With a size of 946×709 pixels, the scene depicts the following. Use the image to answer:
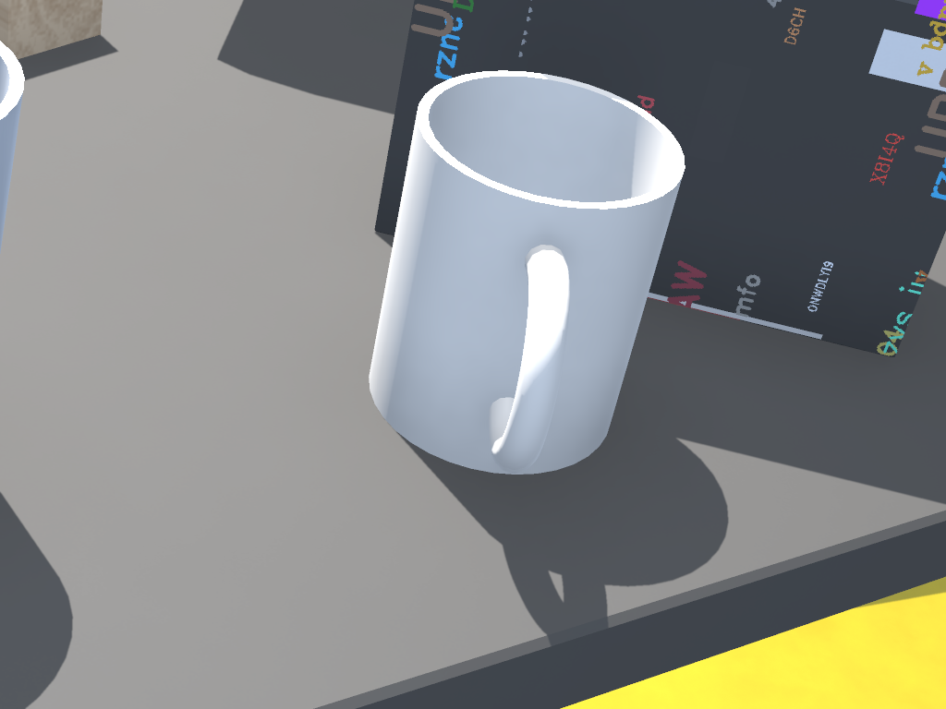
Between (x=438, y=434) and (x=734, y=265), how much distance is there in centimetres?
12.7

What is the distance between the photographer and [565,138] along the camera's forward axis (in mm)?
469

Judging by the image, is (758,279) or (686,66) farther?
(758,279)

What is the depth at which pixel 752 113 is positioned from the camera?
1.628ft

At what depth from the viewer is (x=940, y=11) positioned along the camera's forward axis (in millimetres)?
470

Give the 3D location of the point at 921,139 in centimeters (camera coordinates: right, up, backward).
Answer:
(13.1, 6.3, -49.2)

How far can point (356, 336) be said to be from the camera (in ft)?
1.616

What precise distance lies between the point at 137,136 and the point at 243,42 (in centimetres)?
8.6

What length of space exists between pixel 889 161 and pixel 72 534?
25.7cm

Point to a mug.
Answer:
[512,250]

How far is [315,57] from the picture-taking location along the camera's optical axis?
632 millimetres

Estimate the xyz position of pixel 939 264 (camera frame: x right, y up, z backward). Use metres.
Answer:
(0.163, 0.031, -0.590)

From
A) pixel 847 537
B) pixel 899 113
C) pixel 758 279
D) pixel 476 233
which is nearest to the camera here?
pixel 476 233

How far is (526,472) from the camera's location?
1.493ft

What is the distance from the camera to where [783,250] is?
0.520 meters

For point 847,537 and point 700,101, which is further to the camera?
point 700,101

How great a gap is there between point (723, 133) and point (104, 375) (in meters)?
0.193

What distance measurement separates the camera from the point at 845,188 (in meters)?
0.505
